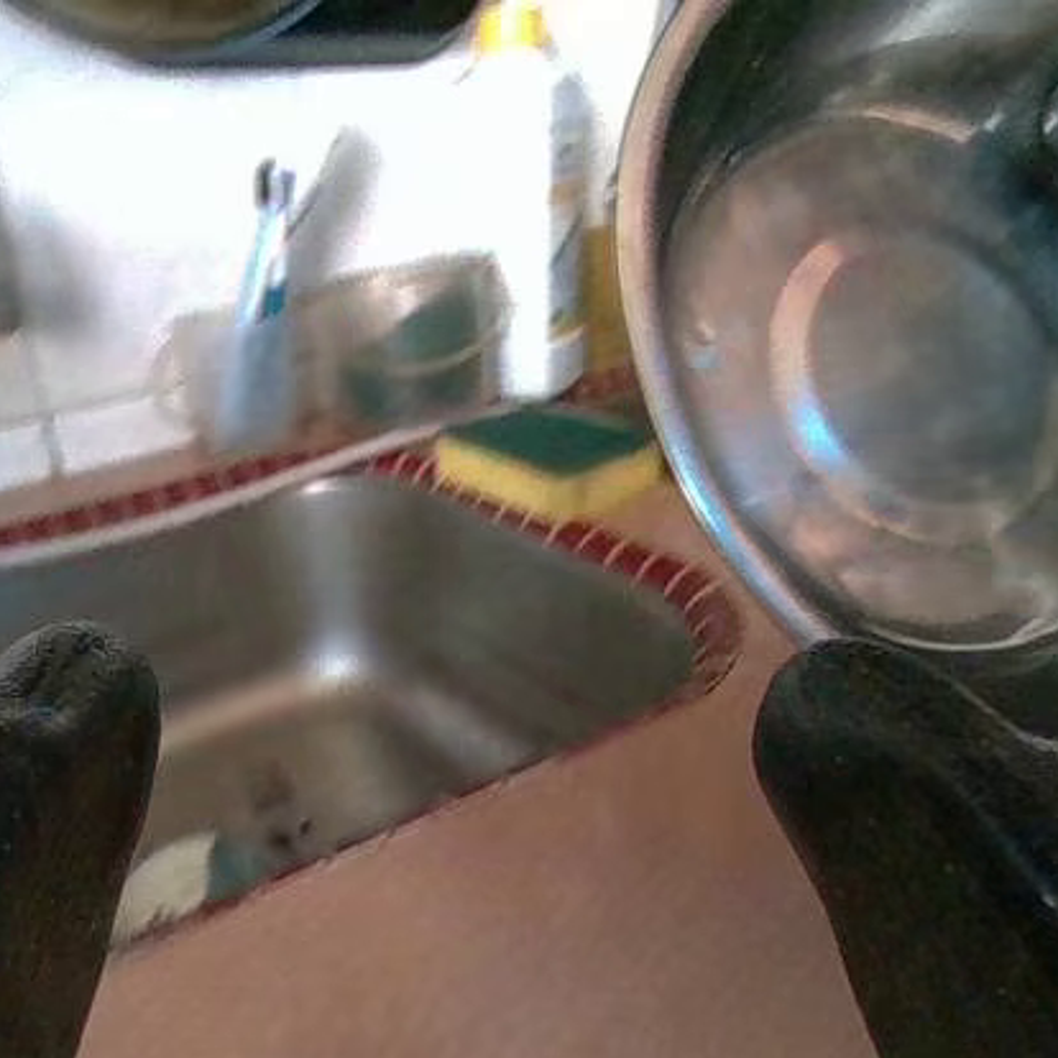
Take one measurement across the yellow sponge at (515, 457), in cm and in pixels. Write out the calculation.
Physical size ≈ 10.8 cm
Edge pixels: (438, 441), (648, 485)
Size in pixels = √((648 − 438)² + (485 − 441)²) = 215 px
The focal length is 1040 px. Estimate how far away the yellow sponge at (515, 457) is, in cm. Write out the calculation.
Depth = focal length × physical size ÷ size in pixels = 1040 × 10.8 ÷ 215 = 52.2 cm
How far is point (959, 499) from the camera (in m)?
0.18
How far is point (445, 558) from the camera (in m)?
0.55
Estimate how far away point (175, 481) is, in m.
0.59
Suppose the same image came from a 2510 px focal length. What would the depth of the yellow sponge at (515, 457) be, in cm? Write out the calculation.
Depth = focal length × physical size ÷ size in pixels = 2510 × 10.8 ÷ 215 = 126.1 cm
